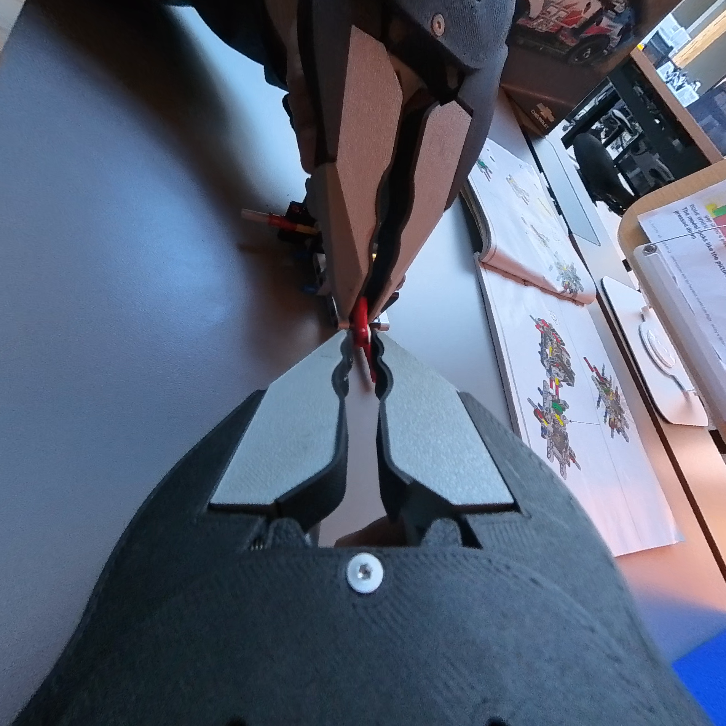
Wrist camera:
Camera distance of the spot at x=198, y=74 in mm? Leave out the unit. 218
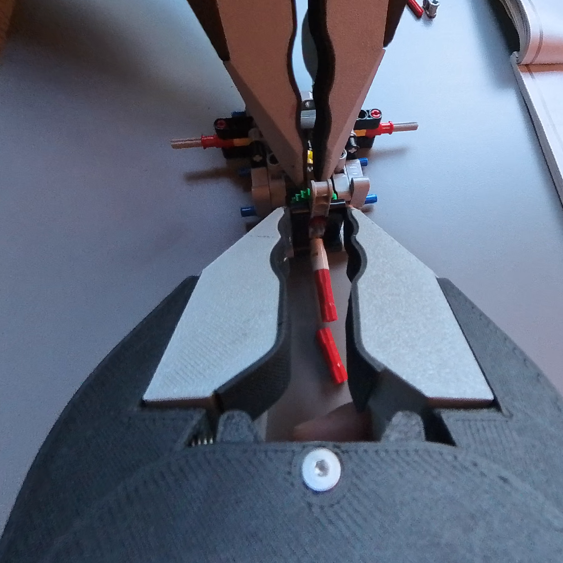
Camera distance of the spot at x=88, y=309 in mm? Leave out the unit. 172
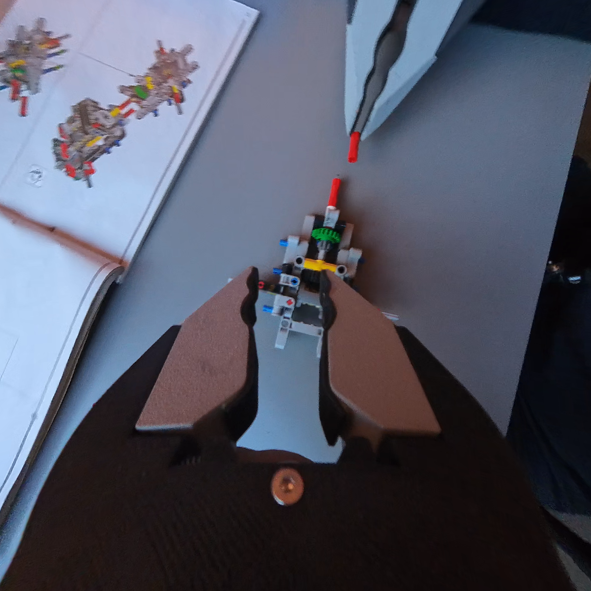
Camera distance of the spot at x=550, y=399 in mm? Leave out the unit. 281
